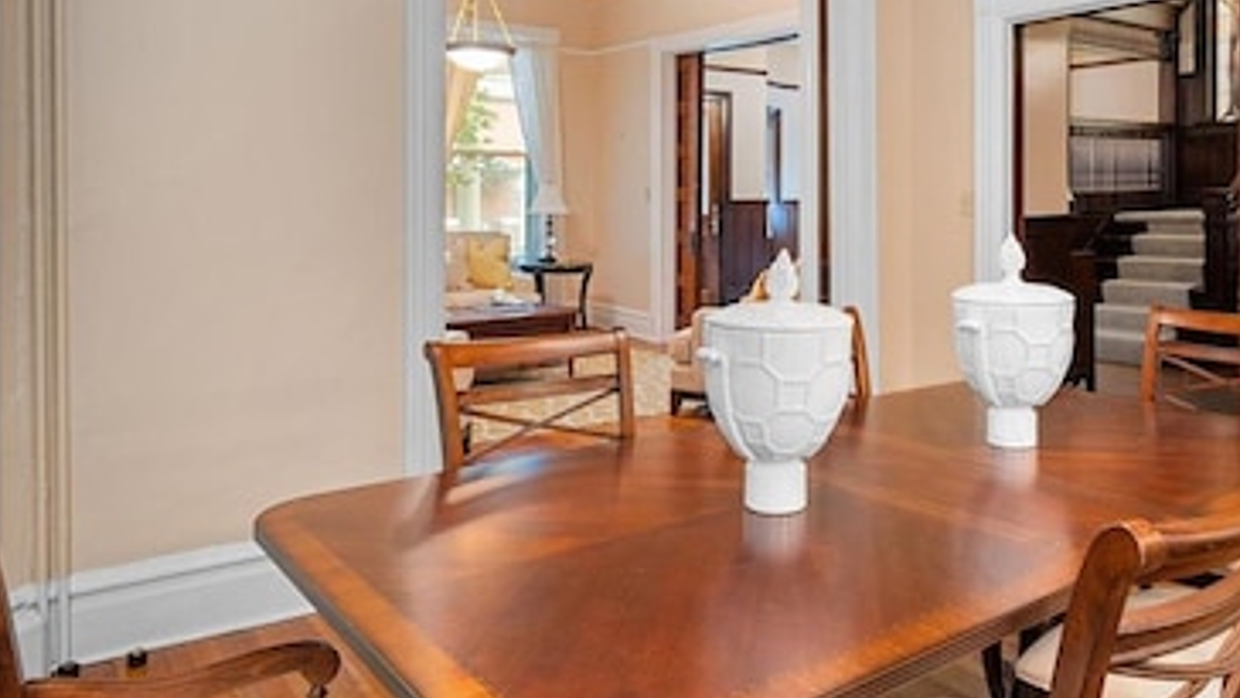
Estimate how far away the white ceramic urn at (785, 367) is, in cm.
131.2
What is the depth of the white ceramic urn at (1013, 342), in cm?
175.2
